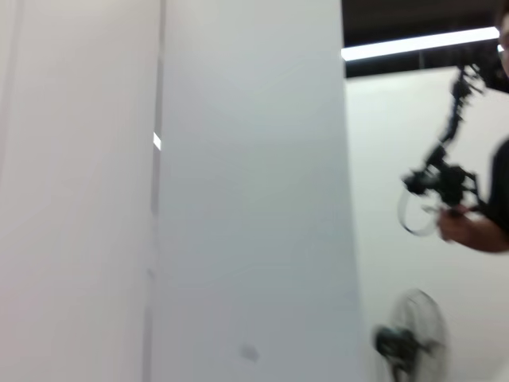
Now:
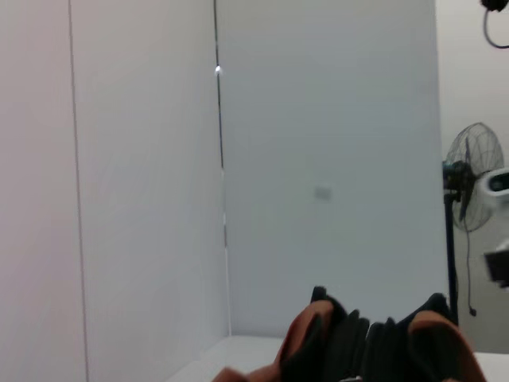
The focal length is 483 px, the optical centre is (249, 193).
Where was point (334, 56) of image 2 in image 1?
[267, 216]
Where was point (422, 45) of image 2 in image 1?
[345, 215]
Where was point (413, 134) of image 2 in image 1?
[337, 297]
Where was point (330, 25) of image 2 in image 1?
[265, 188]
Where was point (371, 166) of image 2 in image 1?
[297, 326]
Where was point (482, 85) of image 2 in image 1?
[422, 256]
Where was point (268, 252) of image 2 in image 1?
out of view
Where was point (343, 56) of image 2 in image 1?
[275, 217]
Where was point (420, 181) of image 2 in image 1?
[344, 346]
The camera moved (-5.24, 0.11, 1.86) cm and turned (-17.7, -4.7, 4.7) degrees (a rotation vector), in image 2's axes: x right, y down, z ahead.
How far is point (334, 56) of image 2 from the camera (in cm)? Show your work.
In image 1: (267, 216)
Lens distortion: small
Corrected for the turn = (267, 216) rotated by (17.7, 4.7, -4.7) degrees = (304, 60)
Parallax in x = 304 − 334 = -30 px
Pixels from centre = 304 − 249 = 55 px
Depth = (focal length × move right − pixels from centre × move ahead) / parallax = (483 × (-5.24) − 55 × 1.86) / (-30) = (-2530.92 − 102.3) / (-30) = -2633.22 / (-30) = 87.8 cm
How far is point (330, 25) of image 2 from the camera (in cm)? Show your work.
In image 1: (265, 188)
Lens distortion: small
Corrected for the turn = (265, 188) rotated by (17.7, 4.7, -4.7) degrees = (300, 30)
Parallax in x = 300 − 330 = -30 px
Pixels from centre = 300 − 249 = 51 px
Depth = (focal length × move right − pixels from centre × move ahead) / parallax = (483 × (-5.24) − 51 × 1.86) / (-30) = (-2530.92 − 94.86) / (-30) = -2625.78 / (-30) = 87.5 cm
